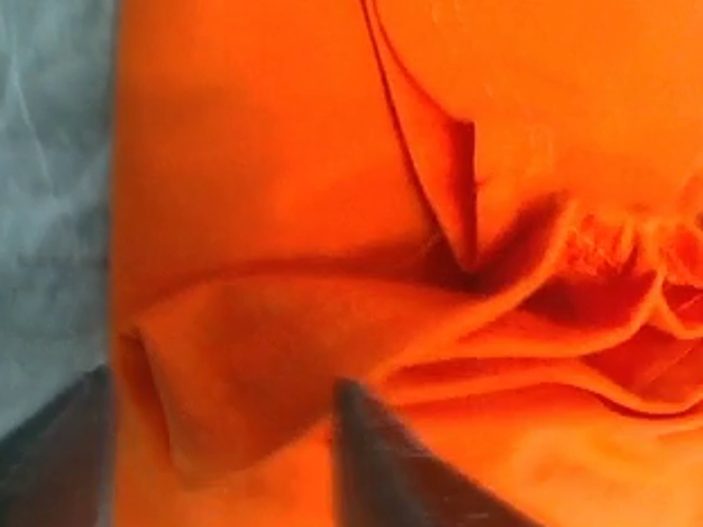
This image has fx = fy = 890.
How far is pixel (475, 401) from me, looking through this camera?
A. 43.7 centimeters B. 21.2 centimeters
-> B
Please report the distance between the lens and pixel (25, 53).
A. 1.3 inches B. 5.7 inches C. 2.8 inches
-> B
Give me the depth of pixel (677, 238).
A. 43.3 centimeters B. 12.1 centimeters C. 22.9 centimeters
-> C
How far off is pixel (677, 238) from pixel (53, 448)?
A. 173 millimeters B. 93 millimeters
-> A
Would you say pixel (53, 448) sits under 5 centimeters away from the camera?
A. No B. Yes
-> A
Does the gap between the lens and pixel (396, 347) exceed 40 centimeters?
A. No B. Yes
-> A
